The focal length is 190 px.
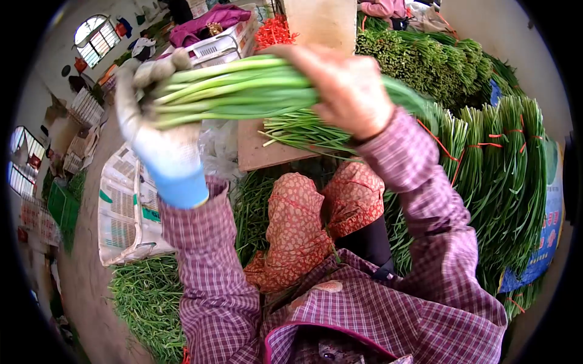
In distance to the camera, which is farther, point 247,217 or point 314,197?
point 247,217

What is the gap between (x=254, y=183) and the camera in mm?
859

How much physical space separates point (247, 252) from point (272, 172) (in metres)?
0.390

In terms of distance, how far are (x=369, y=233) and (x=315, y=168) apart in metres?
0.484

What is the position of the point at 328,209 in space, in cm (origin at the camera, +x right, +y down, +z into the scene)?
(10.4, 9.6, 54.7)

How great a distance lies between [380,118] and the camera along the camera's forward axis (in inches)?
6.48

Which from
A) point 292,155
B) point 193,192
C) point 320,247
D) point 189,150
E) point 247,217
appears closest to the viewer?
point 189,150

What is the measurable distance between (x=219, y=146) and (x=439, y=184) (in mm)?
860

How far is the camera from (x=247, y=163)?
52.3 centimetres

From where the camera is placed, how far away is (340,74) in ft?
0.463

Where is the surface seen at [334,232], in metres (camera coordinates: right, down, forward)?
(0.119, 0.157, 0.516)

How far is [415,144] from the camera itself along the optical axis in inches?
6.79

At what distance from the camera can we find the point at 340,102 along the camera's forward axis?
6.17 inches

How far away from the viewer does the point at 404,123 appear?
164 mm

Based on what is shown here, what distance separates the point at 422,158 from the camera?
0.181m

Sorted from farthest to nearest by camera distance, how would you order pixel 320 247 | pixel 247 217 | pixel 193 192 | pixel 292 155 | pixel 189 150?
pixel 247 217
pixel 292 155
pixel 320 247
pixel 193 192
pixel 189 150

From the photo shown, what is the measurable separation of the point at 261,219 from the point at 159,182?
1.919 feet

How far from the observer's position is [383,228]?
44.9 centimetres

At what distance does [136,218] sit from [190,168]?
2.207 ft

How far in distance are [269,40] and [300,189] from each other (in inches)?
21.46

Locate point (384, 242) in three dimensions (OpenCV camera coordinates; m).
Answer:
(0.248, 0.176, 0.442)

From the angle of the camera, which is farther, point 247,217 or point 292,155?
point 247,217
